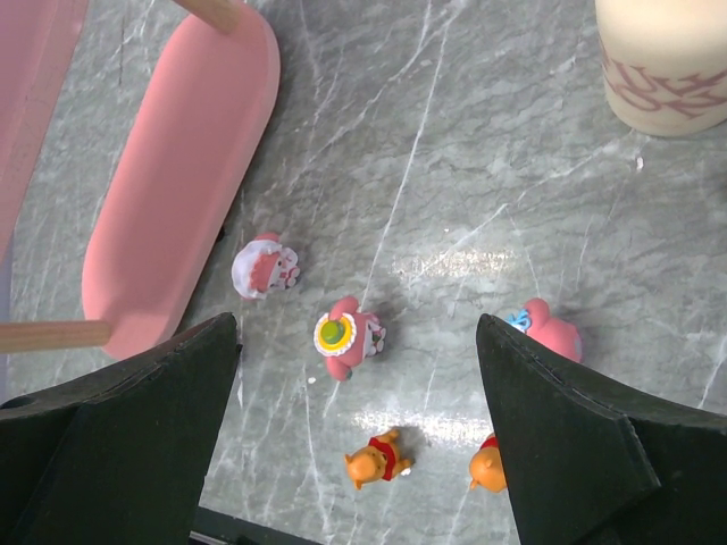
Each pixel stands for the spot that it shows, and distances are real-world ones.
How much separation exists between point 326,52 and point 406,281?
0.224m

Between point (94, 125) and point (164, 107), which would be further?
point (94, 125)

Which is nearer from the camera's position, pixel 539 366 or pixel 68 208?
pixel 539 366

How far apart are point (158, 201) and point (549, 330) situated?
1.329 feet

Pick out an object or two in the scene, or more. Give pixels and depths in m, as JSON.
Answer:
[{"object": "yellow-green disc", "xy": [344, 336], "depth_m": 0.307}, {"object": "pink-and-white egg toy", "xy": [264, 268], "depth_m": 0.357}, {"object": "cream pump bottle", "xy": [671, 63], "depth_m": 0.184}]

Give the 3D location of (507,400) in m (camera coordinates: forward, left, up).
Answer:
(0.115, -0.035, -0.034)

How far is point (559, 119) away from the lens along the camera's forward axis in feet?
0.976

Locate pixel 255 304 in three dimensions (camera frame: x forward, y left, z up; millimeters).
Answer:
(424, 111, -33)

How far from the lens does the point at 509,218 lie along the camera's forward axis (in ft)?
1.015

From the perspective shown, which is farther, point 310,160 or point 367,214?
point 310,160

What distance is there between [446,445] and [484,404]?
0.042 m

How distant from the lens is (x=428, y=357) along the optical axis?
332 mm

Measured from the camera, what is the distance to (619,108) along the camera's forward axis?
25.8cm

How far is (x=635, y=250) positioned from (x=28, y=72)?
1.263ft

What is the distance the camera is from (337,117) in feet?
1.283

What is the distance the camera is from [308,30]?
1.365ft

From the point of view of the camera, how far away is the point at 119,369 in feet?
0.313

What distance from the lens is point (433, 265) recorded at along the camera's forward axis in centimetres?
33.6
